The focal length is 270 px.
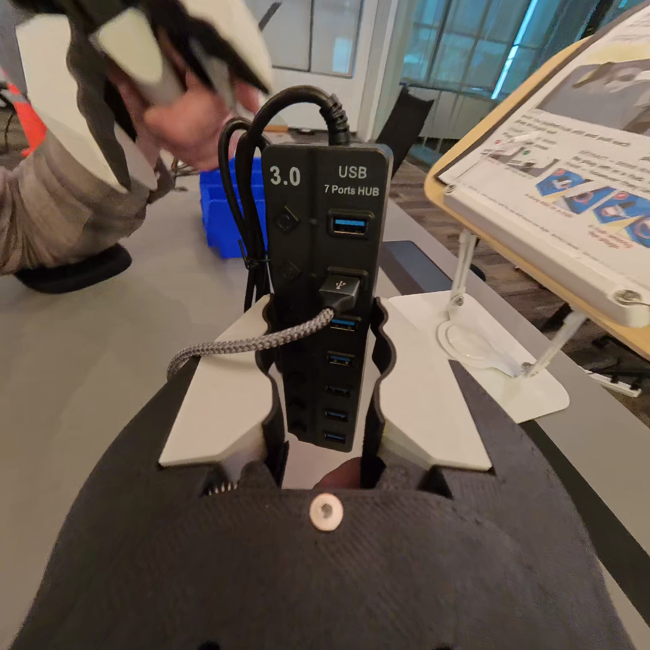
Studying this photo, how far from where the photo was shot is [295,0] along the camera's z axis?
11.798 feet

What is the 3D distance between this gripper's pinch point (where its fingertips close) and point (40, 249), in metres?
0.36

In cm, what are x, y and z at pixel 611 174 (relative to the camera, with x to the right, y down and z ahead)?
(24.1, -12.7, 22.9)

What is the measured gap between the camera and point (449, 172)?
331mm

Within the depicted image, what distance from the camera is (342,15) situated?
3841mm

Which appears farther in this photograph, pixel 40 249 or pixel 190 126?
pixel 40 249

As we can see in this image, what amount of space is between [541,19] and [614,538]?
699.7 centimetres

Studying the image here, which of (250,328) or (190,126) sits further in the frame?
(190,126)

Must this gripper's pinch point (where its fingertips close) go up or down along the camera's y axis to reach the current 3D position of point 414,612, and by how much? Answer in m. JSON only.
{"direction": "down", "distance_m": 0.056}

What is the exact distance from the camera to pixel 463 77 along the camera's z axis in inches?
180.74

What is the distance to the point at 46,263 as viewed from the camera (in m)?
0.33

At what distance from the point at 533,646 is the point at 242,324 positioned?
10.3 cm

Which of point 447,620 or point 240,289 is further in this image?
point 240,289

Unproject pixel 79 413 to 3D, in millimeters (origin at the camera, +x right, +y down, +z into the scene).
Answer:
(-236, 85, 262)

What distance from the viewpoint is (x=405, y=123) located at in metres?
1.10

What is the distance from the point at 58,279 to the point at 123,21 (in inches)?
13.47

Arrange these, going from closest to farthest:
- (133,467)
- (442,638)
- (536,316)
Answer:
(442,638) < (133,467) < (536,316)

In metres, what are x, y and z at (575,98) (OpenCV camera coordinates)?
(0.252, -0.228, 0.275)

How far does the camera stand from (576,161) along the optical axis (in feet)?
0.82

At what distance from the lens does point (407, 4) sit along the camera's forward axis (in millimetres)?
3695

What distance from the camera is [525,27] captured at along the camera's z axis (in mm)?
4259

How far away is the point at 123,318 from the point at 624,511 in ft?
1.89

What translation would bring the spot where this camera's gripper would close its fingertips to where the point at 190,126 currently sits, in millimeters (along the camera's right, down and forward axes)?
(-87, -113, 23)

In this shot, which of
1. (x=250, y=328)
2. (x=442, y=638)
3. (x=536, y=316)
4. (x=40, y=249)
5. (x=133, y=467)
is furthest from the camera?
(x=536, y=316)

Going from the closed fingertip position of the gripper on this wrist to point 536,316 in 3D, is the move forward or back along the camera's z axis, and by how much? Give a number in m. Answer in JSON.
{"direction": "forward", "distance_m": 1.619}

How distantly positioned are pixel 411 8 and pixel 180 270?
5.57 meters

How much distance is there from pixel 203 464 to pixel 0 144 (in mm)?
4345
